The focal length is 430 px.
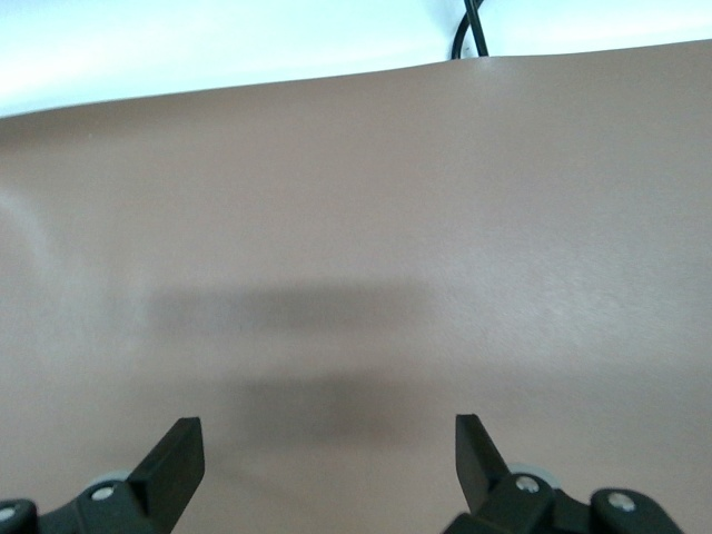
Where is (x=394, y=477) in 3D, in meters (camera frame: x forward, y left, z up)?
(0.257, -0.021, -0.126)

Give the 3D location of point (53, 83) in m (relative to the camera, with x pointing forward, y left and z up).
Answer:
(0.318, 0.227, 0.138)

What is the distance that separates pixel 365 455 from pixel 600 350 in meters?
0.151

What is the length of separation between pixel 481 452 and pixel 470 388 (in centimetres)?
13.7

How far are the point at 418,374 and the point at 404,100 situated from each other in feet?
0.571

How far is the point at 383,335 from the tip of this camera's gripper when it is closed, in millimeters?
107

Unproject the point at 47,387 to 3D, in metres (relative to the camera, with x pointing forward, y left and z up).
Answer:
(0.297, 0.217, -0.083)

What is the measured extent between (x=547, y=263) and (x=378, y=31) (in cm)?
18.9

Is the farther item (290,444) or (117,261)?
(117,261)

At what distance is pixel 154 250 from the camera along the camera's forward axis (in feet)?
0.968

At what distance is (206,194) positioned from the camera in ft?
0.963

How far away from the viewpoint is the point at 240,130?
0.293 meters

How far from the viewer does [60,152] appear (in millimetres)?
314

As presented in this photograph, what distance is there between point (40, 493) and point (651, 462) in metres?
0.387

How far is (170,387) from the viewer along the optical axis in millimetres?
283

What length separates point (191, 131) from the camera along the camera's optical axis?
299 millimetres

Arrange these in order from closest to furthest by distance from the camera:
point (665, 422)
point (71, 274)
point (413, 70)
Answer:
point (665, 422) < point (413, 70) < point (71, 274)

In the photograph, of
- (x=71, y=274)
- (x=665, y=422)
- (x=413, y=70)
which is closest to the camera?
(x=665, y=422)

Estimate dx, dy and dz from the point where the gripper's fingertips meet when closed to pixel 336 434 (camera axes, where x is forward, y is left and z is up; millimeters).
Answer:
(101, 3, -42)

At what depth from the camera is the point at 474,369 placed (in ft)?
0.841

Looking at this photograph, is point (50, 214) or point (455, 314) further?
point (50, 214)

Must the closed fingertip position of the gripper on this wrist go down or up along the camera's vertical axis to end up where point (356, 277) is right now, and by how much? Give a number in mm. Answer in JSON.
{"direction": "up", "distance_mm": 54}

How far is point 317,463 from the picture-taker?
265mm

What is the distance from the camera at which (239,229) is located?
0.288 m

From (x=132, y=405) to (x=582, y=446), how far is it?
0.927 feet

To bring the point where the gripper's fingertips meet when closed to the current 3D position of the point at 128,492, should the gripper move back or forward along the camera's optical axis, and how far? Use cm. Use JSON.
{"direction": "back", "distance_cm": 5.6}
